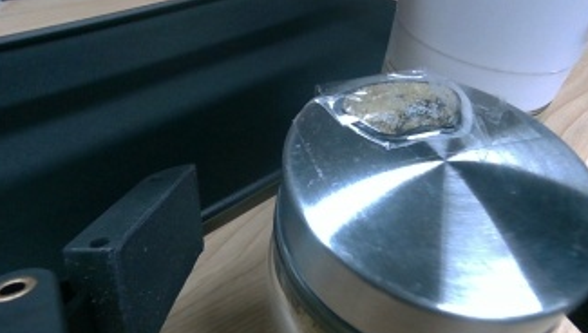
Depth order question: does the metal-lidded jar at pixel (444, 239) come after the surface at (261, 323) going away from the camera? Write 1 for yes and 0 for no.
0

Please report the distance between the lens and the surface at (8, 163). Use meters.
Roughly 0.162 meters from the viewpoint.

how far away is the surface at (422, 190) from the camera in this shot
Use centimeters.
6.6 centimeters from the camera.

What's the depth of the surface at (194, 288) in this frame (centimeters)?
The depth is 13.6 centimeters.

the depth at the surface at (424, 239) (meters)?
I'd estimate 0.060 meters.

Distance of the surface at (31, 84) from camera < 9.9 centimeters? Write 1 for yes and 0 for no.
0

